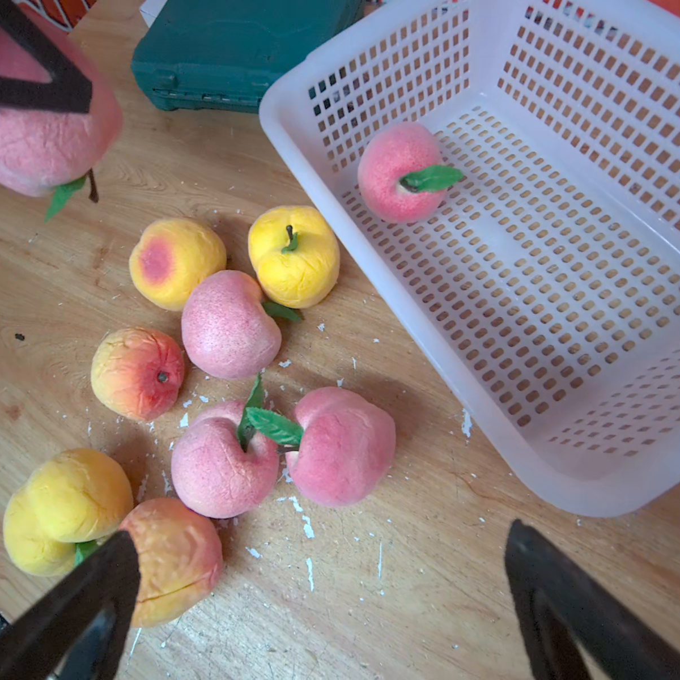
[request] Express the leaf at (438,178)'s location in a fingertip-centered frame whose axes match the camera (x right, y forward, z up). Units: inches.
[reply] (3.4, 7.6, 6.3)
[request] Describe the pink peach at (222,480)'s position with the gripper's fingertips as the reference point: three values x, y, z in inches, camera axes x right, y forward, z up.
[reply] (-2.5, 5.8, -1.5)
